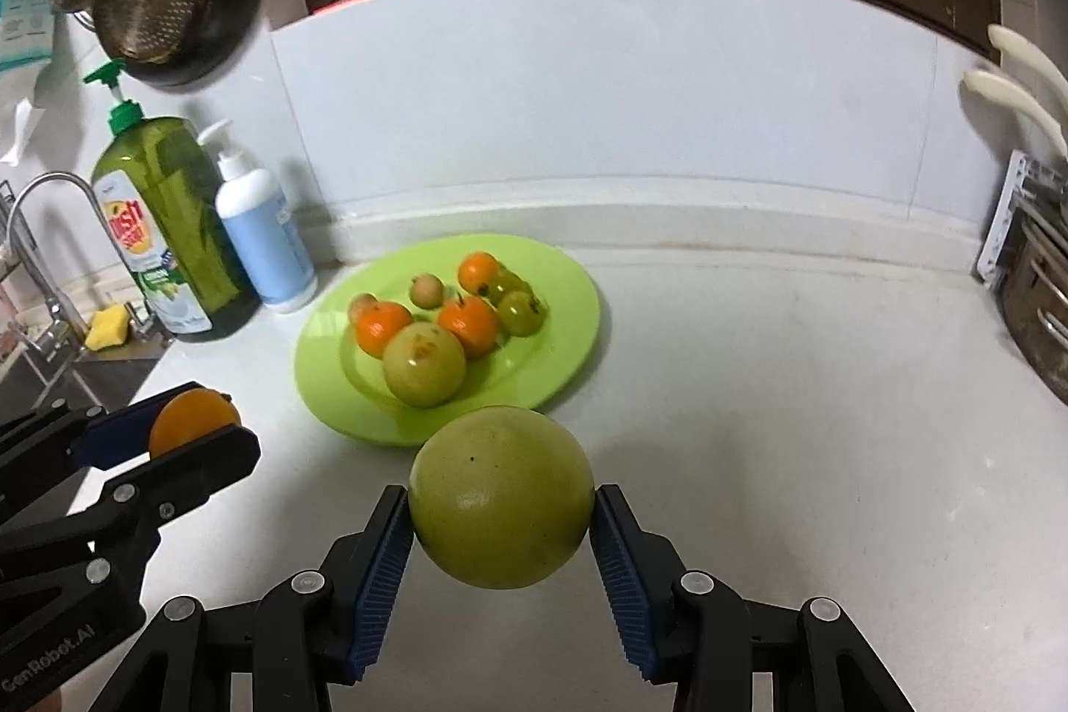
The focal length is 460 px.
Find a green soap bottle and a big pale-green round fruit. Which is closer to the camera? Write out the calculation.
Green soap bottle: pixel (155, 185), depth ≈ 27.2 cm
Big pale-green round fruit: pixel (500, 489), depth ≈ 9.8 cm
Compare the depths: 9.8 < 27.2
Closer to the camera: big pale-green round fruit
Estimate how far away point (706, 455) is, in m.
0.232
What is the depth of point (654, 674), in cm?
6.3
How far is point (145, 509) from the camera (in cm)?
9.0
